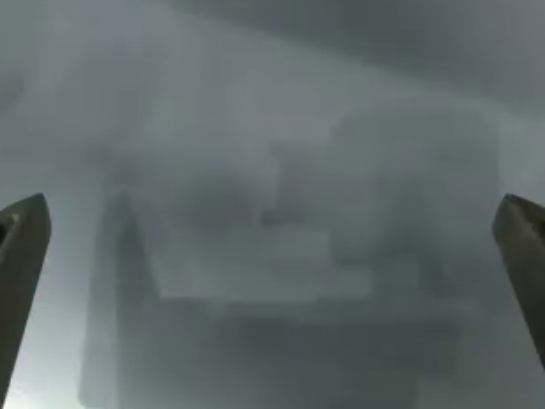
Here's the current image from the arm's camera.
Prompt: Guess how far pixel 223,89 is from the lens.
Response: It's about 0.183 m away.

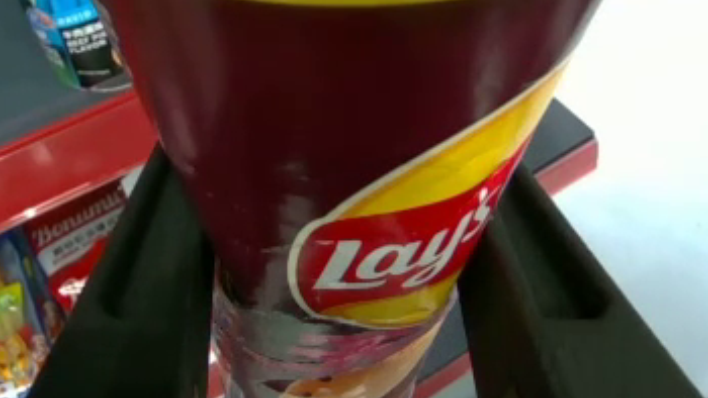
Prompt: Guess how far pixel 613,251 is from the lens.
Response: It's about 1.377 m away.

